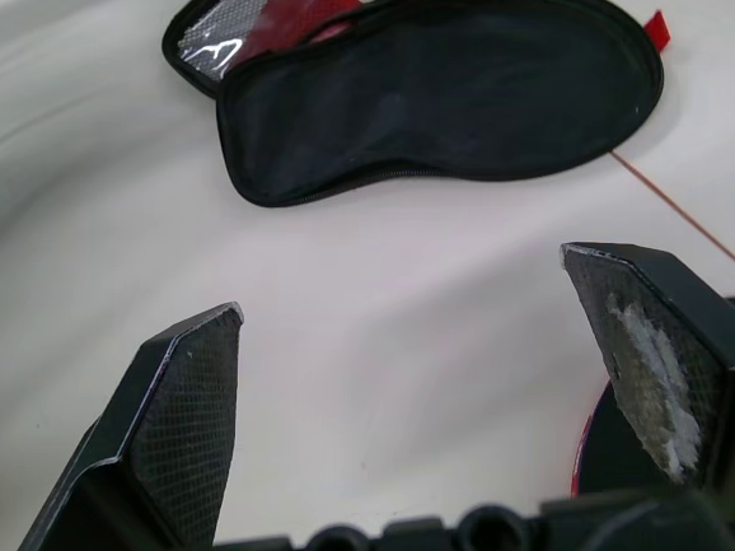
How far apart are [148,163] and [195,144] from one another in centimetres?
3.0

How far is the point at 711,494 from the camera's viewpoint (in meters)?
0.063

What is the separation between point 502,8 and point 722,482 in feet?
1.126

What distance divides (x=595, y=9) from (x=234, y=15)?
247mm

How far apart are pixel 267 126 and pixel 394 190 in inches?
3.45

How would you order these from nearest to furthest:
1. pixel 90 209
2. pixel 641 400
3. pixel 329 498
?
pixel 641 400 → pixel 329 498 → pixel 90 209

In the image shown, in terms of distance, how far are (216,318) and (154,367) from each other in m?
0.021

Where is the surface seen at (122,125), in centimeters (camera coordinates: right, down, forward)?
(-15.5, -9.5, 31.0)

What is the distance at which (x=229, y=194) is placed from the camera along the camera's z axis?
0.907 feet

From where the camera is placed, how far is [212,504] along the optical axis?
0.076 meters

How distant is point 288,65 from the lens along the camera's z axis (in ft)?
1.052

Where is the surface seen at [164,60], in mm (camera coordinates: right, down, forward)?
(-141, -149, 340)

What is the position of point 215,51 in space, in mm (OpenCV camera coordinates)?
(-106, -156, 342)

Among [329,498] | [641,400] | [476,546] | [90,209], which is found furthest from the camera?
[90,209]

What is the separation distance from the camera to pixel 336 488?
0.617 feet

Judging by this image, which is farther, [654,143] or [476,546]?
[654,143]

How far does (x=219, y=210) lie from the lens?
10.64 inches

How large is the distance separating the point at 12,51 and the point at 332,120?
0.837ft

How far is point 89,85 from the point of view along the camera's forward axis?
0.331 meters

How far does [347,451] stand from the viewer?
196 millimetres

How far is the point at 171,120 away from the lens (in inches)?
12.19

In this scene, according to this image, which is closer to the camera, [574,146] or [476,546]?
[476,546]
